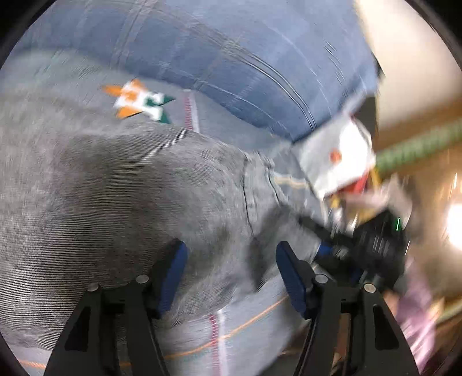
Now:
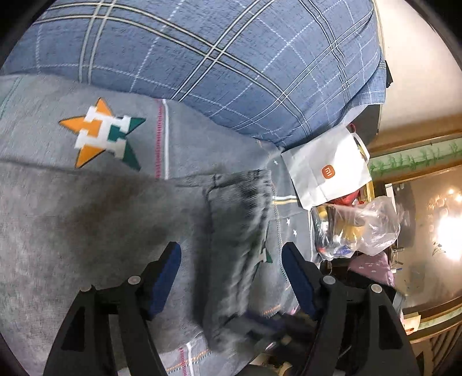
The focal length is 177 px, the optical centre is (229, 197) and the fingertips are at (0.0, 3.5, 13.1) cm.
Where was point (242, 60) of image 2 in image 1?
[253, 54]
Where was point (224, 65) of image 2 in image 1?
[238, 58]
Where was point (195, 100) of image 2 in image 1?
[213, 90]
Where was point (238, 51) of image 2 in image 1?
[249, 47]
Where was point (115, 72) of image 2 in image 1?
[147, 59]
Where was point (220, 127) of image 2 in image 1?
[235, 117]
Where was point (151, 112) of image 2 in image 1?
[180, 95]
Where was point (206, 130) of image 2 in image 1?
[225, 114]
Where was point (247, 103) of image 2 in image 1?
[258, 93]
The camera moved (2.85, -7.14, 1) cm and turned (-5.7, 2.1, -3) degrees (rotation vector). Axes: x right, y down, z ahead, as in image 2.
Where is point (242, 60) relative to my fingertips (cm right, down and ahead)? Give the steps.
In image 1: (253, 54)
Lens distortion: too large to triangulate
Depth by eye ≈ 20.3 cm
Right of the camera ≈ 1.9 cm
Down from the camera ≈ -20.1 cm
From the fingertips = (right, down, depth) - fingertips = (1.9, -20.1, 20.3) - (0.0, 3.5, 13.1) = (1.9, -23.6, 7.2) cm
Between the fingers? no
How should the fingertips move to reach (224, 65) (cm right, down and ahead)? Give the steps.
In image 1: (238, 58)
Lens distortion: too large to triangulate
Depth by eye ≈ 20.5 cm
Right of the camera ≈ -0.7 cm
Down from the camera ≈ -19.1 cm
From the fingertips = (right, down, depth) - fingertips = (-0.7, -19.1, 20.5) - (0.0, 3.5, 13.1) = (-0.7, -22.6, 7.4) cm
Between the fingers? no
